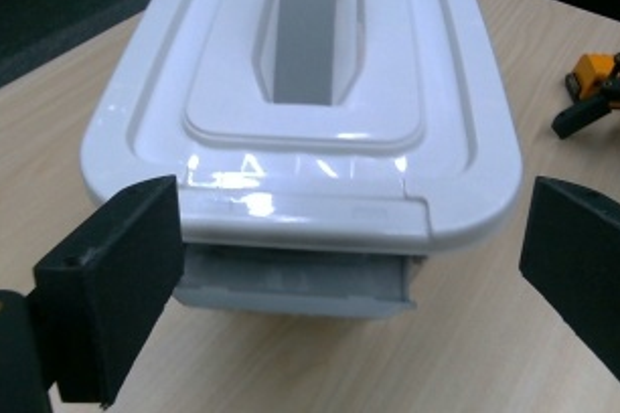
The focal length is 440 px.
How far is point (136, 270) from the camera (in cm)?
7.6
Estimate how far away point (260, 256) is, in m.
0.168
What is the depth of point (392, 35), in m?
0.209
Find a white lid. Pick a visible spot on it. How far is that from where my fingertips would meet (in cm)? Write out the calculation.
Where the fingertips would meet: at (354, 195), depth ≈ 11.2 cm
White lid: at (381, 173), depth ≈ 16.5 cm
Forward = object depth − fingertip depth = 16.5 − 11.2 = 5.3 cm
Right of the fingertips ≈ 1.6 cm
Down from the fingertips ≈ -0.5 cm
Distance = √(forward² + right² + down²) = √(5.3² + 1.6² + (-0.5)²) = 5.6 cm
